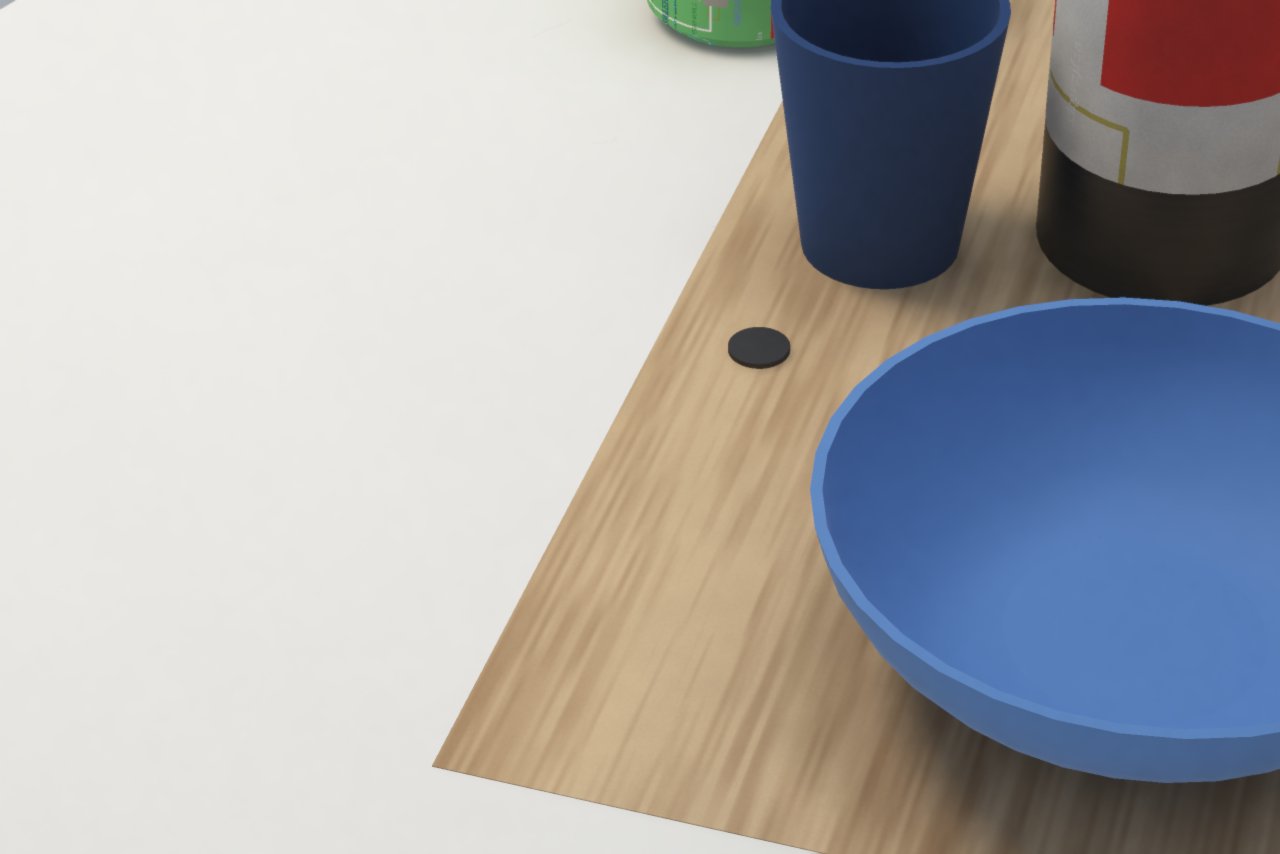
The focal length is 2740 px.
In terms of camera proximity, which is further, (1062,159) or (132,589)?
(1062,159)

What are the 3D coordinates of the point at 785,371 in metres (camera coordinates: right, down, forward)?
(0.042, -0.016, 0.785)

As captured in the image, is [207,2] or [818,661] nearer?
[818,661]

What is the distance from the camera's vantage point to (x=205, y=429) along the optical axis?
2.525ft

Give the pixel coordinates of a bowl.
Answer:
[1073,531]

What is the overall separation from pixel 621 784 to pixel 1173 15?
264 mm

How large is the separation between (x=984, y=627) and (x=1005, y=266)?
16.6cm

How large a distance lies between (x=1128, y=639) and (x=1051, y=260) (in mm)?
171

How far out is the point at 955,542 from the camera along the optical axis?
711 mm

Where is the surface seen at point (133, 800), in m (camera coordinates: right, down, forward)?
(-0.122, 0.090, 0.657)

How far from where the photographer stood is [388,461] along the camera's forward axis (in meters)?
0.757

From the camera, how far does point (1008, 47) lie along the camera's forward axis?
0.924m

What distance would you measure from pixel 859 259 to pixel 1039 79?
137 mm

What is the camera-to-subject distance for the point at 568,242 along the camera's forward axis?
0.839m

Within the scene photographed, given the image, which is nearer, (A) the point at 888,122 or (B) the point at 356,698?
(B) the point at 356,698

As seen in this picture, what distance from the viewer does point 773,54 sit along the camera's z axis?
3.033 feet

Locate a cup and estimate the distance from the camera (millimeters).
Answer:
(886,128), 772 millimeters

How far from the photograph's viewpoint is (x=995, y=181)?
0.860 m

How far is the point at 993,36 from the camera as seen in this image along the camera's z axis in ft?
2.523
